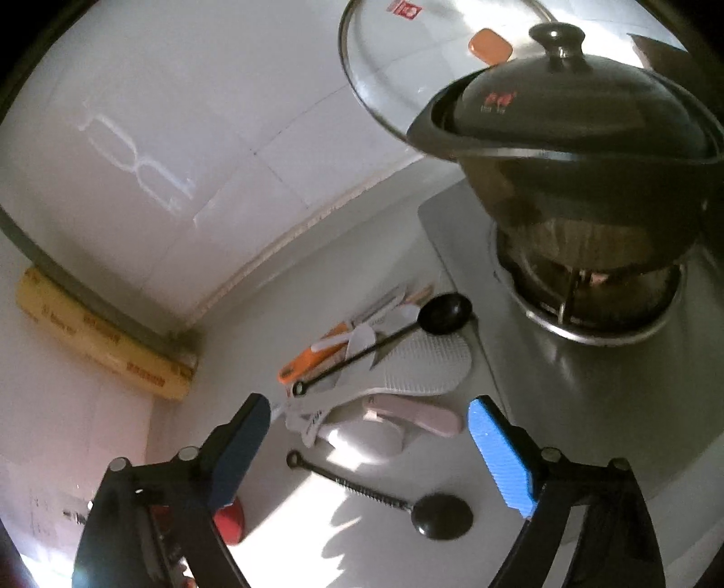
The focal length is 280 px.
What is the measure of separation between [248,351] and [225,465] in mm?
390

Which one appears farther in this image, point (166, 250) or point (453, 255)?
point (166, 250)

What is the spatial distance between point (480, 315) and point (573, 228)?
0.138m

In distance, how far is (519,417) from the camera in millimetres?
172

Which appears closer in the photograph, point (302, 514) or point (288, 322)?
point (302, 514)

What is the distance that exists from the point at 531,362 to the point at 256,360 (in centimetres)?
36.8

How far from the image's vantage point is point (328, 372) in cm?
28.0

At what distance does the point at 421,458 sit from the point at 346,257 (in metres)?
0.291

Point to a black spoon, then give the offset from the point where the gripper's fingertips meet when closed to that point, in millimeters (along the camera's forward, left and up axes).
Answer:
[446, 312], offset (105, -67, 40)

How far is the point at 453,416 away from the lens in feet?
0.665

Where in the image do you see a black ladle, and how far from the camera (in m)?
[441, 516], 0.158 m

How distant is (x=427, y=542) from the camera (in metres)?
0.161

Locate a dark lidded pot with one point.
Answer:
(579, 149)

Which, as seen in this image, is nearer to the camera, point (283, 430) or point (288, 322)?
point (283, 430)

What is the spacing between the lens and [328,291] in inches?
15.19

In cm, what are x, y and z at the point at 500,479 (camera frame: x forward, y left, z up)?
(7.5, -4.5, -5.5)

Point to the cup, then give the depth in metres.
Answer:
(229,520), 0.258 metres

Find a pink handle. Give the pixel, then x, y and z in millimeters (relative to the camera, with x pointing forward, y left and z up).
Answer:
(416, 419), at (218, -41, -84)

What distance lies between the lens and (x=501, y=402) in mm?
188

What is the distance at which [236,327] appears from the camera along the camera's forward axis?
0.492 meters

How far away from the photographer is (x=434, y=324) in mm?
236

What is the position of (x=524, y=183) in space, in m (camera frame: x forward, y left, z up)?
(0.105, -0.074, 0.062)

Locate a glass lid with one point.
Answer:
(407, 59)
